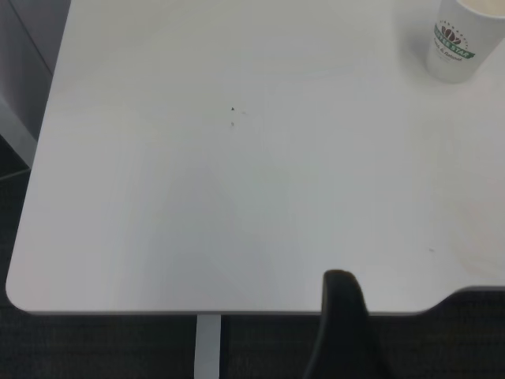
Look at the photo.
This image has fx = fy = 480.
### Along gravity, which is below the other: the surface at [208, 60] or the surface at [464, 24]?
the surface at [208, 60]

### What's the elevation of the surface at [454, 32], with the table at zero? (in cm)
6.9 cm

